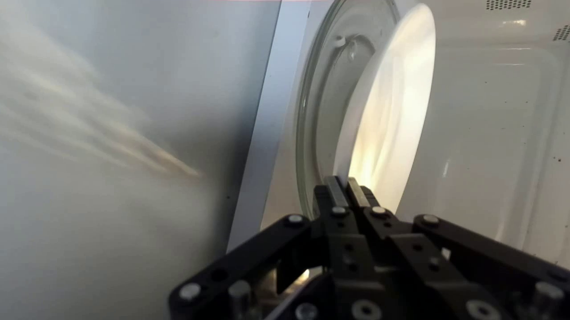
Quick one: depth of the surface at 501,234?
Around 376 mm
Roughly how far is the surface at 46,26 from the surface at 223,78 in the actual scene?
Around 111 mm
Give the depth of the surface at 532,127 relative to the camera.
Around 366 mm
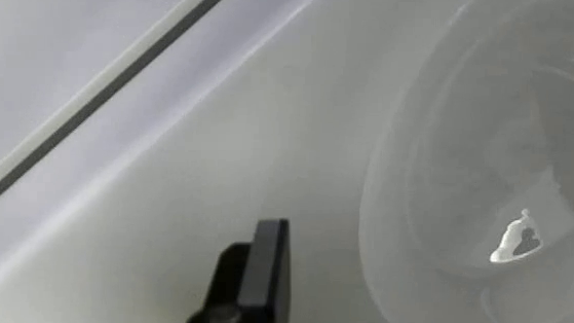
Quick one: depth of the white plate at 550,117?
Around 272 mm
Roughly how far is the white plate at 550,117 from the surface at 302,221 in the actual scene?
Around 110 mm
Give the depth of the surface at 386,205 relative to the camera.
Around 255 mm
